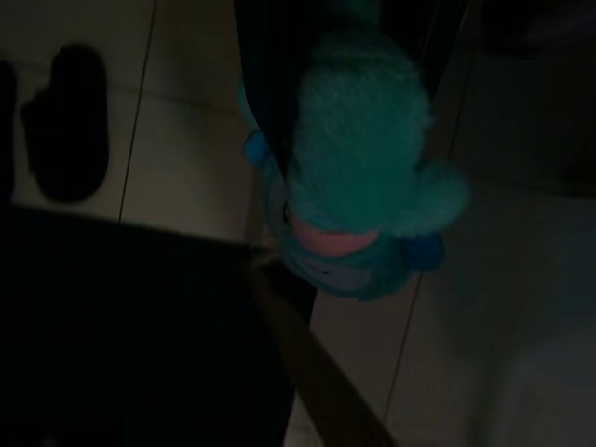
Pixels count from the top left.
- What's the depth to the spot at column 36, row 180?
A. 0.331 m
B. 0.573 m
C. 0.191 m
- B
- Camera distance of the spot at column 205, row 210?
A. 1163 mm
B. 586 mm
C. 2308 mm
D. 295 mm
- B
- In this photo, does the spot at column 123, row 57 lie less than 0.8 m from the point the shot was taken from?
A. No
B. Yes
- B
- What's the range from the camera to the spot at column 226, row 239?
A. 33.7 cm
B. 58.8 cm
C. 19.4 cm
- B
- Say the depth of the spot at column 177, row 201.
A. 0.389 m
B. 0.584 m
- B
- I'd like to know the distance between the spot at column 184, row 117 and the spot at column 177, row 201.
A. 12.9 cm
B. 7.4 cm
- A
